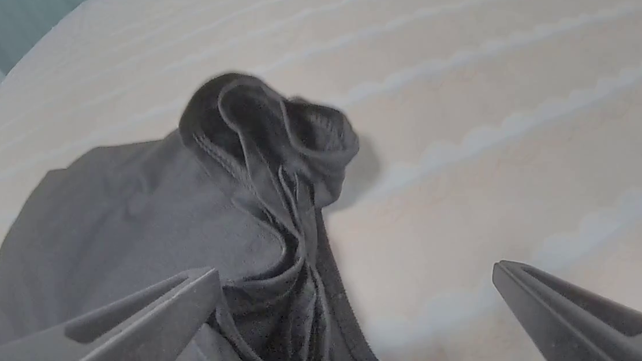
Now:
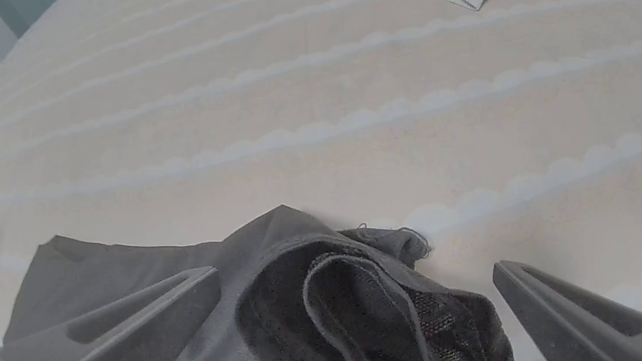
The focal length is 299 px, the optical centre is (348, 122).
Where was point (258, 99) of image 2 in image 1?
[218, 60]
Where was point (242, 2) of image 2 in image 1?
[210, 7]
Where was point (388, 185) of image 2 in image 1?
[300, 89]
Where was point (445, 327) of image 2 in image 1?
[317, 138]
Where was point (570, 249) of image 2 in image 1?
[432, 107]
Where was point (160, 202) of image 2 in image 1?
[142, 132]
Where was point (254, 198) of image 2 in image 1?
hidden
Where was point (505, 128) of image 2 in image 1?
[388, 47]
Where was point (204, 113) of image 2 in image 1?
[178, 75]
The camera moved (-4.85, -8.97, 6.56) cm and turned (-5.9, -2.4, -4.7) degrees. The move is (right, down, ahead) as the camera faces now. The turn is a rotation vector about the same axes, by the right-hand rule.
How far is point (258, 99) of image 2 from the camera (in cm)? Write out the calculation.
Match in image 1: (218, 60)
Lens distortion: too large to triangulate
Estimated depth ≈ 23.2 cm
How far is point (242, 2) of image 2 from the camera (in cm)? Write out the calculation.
Match in image 1: (210, 7)
Lens distortion: too large to triangulate
Estimated depth ≈ 34.7 cm
